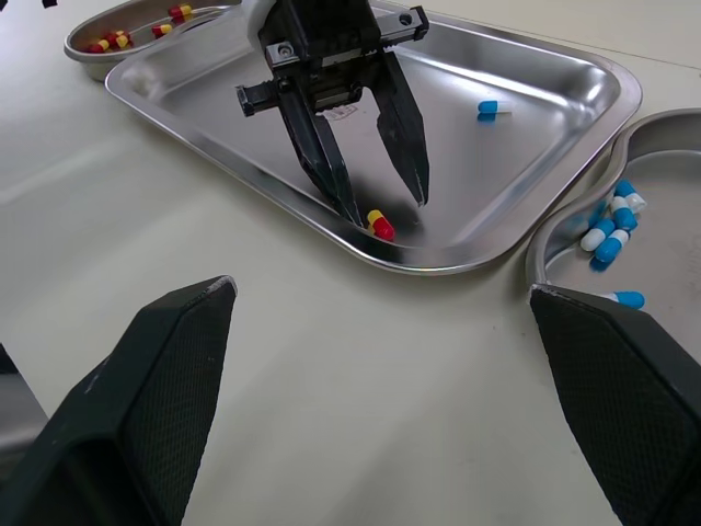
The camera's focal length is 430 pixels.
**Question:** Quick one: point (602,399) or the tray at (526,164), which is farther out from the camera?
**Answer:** tray at (526,164)

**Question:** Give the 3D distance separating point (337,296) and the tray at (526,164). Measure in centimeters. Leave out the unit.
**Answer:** 13.8

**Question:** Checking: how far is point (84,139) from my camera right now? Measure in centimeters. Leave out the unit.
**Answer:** 29.0

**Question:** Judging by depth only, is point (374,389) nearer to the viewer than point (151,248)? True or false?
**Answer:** true

